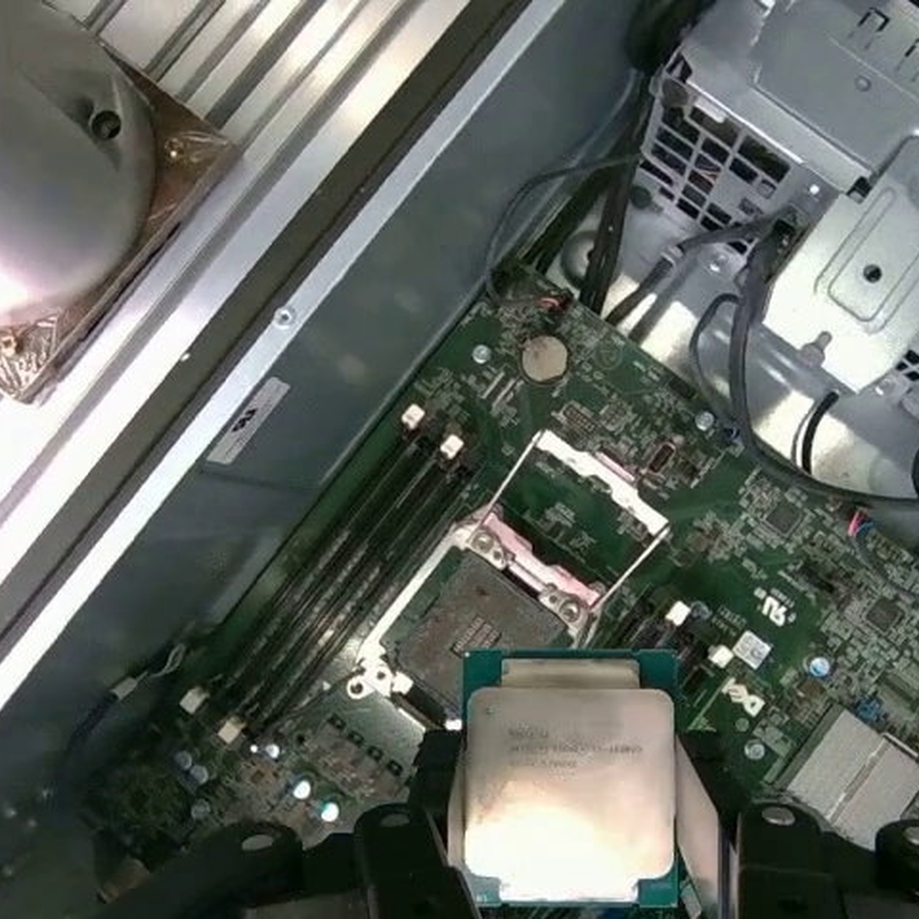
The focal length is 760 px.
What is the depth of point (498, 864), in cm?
15.2
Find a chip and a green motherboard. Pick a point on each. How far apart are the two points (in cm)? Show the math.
Chip: pixel (479, 611), depth ~ 32.0 cm
Green motherboard: pixel (785, 630), depth ~ 32.1 cm
Gap across the image ~ 13.0 cm
Depth gap = 32.1 - 32.0 = 0.1 cm
Straight-line distance = sqrt(gap across the image**2 + depth gap**2) = sqrt(13.0**2 + 0.1**2) = 13.0 cm
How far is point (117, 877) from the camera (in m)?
0.293
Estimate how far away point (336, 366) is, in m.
0.251
